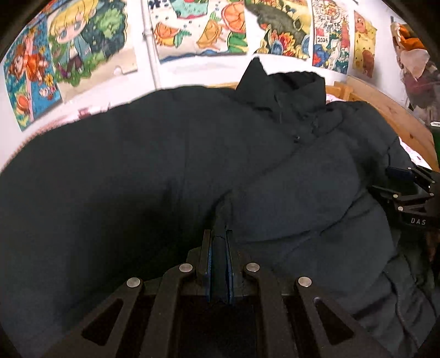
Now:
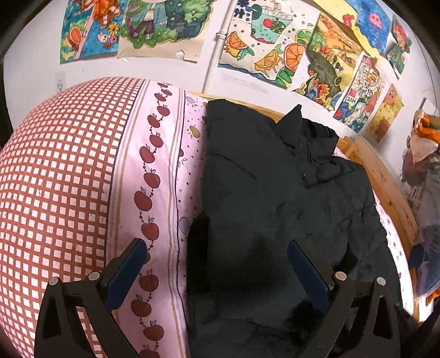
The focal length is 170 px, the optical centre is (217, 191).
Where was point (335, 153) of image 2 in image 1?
[329, 100]
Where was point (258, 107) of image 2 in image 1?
[221, 84]
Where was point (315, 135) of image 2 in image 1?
[295, 86]
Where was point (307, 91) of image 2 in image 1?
[270, 47]
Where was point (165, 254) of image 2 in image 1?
hidden
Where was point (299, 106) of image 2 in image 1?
[256, 60]
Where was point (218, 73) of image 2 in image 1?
[165, 70]
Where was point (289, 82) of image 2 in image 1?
[245, 45]
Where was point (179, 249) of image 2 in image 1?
hidden
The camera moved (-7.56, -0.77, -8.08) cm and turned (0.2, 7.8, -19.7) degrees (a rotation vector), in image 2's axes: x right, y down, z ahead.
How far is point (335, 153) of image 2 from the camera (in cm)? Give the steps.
Match in image 1: (329, 100)
Lens distortion: too large to triangulate
Depth ≈ 48.1 cm
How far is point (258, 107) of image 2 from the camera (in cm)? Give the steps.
Match in image 1: (221, 84)
Lens distortion: too large to triangulate
Depth ≈ 48.7 cm
